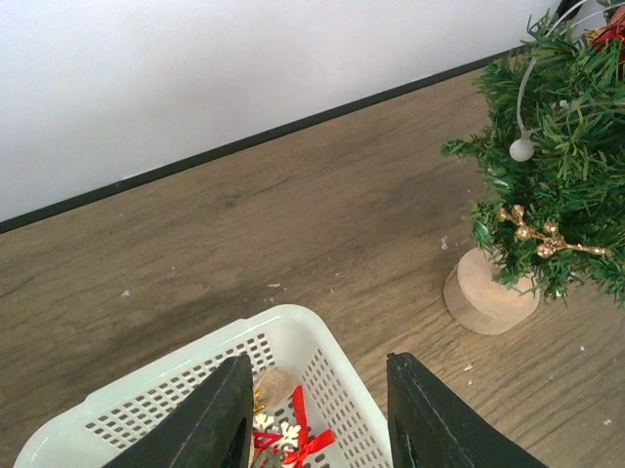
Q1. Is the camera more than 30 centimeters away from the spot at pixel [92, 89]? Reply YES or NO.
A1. YES

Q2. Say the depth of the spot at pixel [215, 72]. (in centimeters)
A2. around 52.8 centimeters

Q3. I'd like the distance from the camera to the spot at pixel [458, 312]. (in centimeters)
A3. around 44.9 centimeters

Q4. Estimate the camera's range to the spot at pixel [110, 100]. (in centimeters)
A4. around 49.0 centimeters

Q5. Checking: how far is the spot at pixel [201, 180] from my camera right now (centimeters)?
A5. around 57.3 centimeters

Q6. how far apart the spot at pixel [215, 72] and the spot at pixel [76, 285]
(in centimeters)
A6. around 33.6 centimeters

